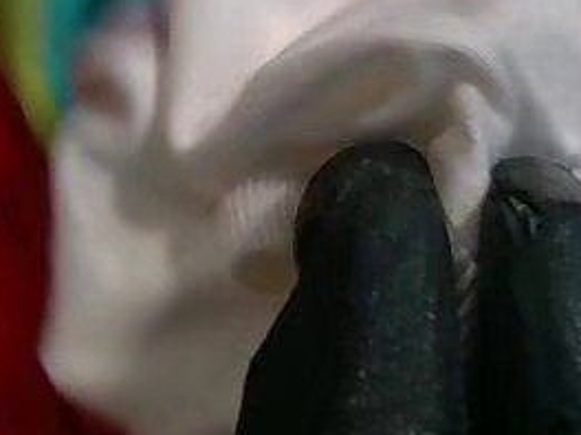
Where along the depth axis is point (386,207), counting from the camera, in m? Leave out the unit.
0.074

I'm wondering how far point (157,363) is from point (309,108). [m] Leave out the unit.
0.041

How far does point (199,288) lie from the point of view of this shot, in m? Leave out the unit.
0.109

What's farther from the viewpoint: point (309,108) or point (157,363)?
point (157,363)

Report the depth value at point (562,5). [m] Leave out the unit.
0.101

